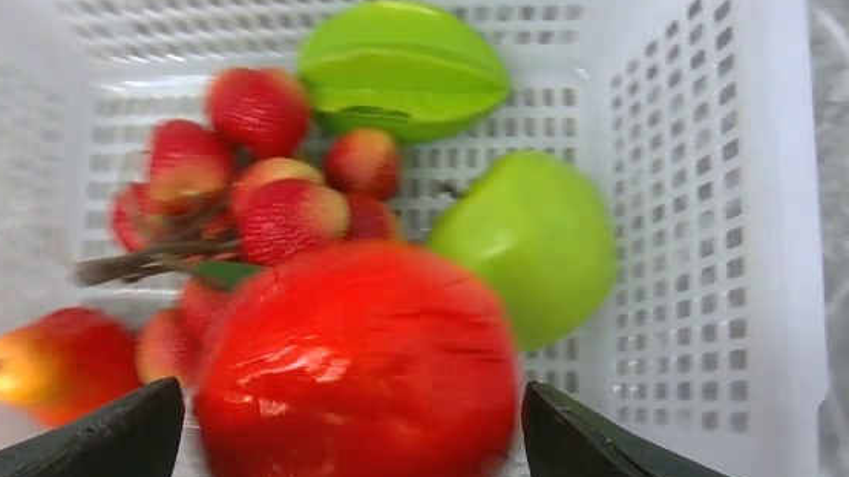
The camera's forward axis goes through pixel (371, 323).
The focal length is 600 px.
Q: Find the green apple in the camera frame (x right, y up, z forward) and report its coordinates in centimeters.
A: (6.2, 2.9, 22.3)
